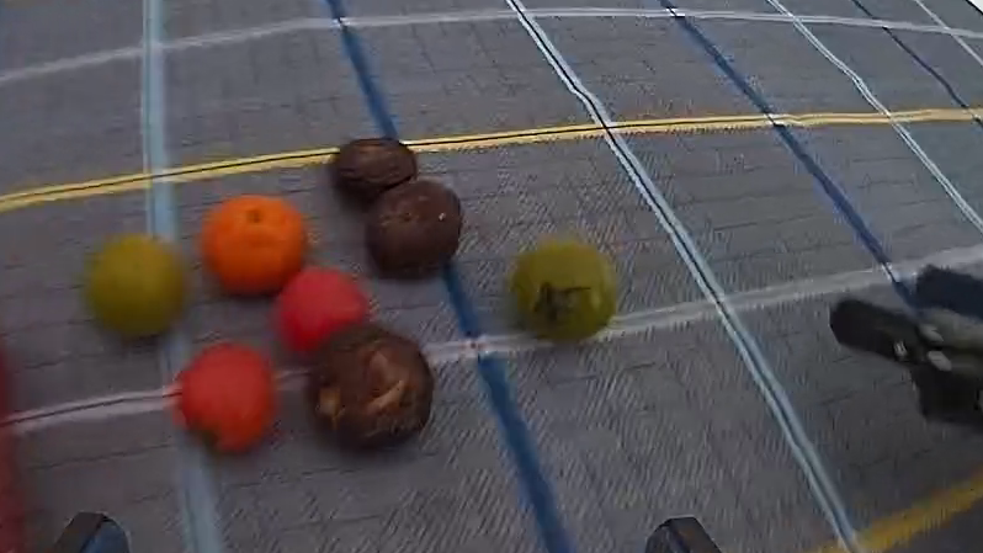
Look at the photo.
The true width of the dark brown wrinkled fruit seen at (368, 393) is 3.8 cm.
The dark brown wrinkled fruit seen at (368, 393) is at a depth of 22.4 cm.
